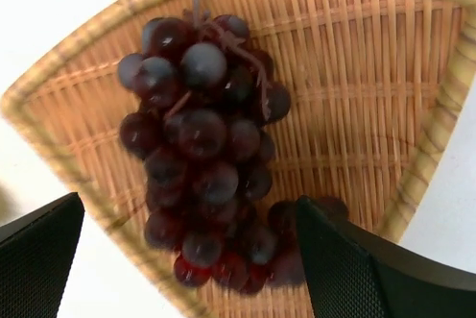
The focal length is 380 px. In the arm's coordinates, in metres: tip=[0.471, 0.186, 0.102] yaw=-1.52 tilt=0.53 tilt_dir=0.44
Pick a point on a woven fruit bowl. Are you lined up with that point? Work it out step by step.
Woven fruit bowl: at (374, 42)
Going straight down, the gripper lands at: (195, 187)
Offset right in the picture ≈ 0.072 m
Offset up in the picture ≈ 0.056 m
Picture right, in the arm's axes = (cos(yaw), sin(yaw)) = (cos(-1.52), sin(-1.52)) = (0.051, -0.999)
Picture up, in the arm's axes = (-sin(yaw), cos(yaw)) = (0.999, 0.051)
Move = offset right × picture right + offset up × picture up = 0.072 × (0.051, -0.999) + 0.056 × (0.999, 0.051) = (0.060, -0.069) m
Goal = tip + move = (0.471, 0.186) + (0.060, -0.069) = (0.531, 0.117) m
Distance to move = √(0.060² + (-0.069)²) = 0.091 m
Lined up (within 0.02 m)? 0.091 ≥ 0.02, so no
